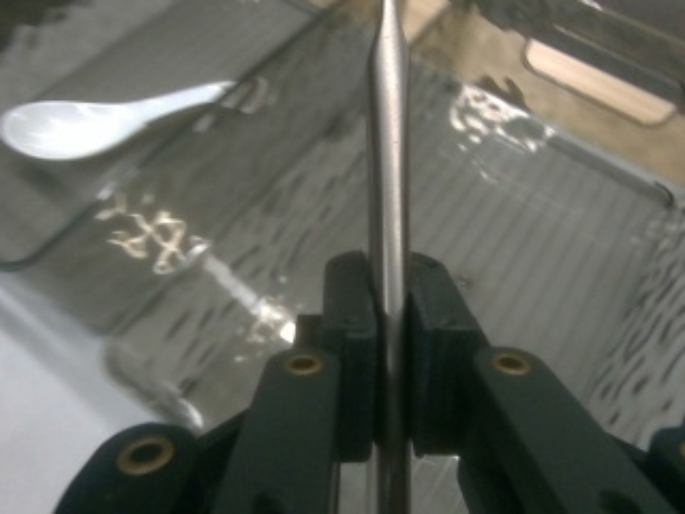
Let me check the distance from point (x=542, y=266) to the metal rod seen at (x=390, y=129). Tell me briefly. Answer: Straight line: 19.0 cm.
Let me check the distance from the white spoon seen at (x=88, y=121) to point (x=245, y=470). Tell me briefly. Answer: Straight line: 25.7 cm.
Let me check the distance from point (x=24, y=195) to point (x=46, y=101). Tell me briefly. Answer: Straight line: 6.8 cm.
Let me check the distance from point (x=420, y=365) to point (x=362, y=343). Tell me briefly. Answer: Straight line: 1.0 cm.
